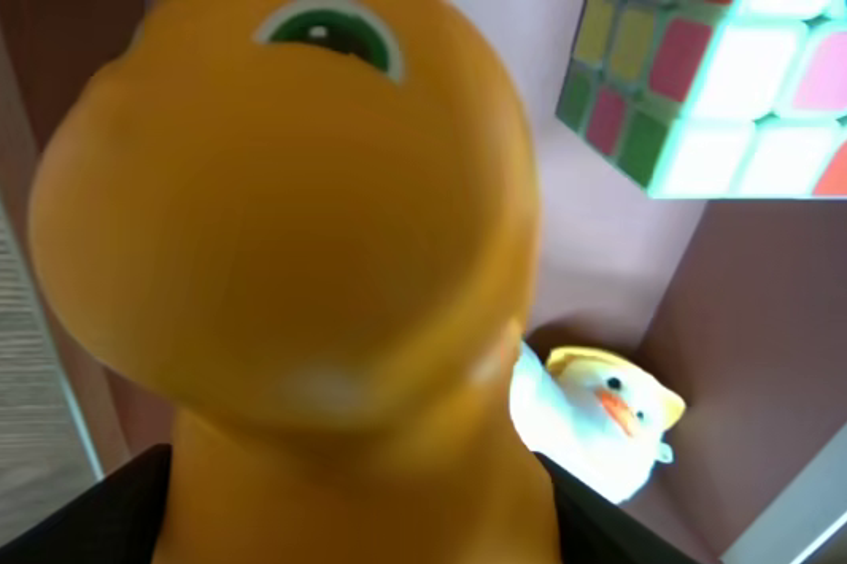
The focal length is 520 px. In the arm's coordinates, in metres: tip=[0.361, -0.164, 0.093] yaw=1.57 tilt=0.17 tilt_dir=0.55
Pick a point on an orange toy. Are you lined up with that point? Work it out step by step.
Orange toy: pixel (286, 207)
Spot straight below the gripper: (323, 218)
Gap right in the picture ≈ -0.007 m
Gap up in the picture ≈ 0.054 m
Picture right, in the arm's axes = (cos(yaw), sin(yaw)) = (cos(1.57), sin(1.57)) = (0.001, 1.000)
Picture up, in the arm's axes = (-sin(yaw), cos(yaw)) = (-1.000, 0.001)
Move = gap right * picture right + gap up * picture up = -0.007 * (0.001, 1.000) + 0.054 * (-1.000, 0.001) = (-0.054, -0.007) m
Goal = tip + move = (0.361, -0.164) + (-0.054, -0.007) = (0.307, -0.171) m
Length of the move = sqrt((-0.054)^2 + (-0.007)^2) = 0.054 m
Lined up (within 0.02 m)? 0.054 >= 0.02, so no
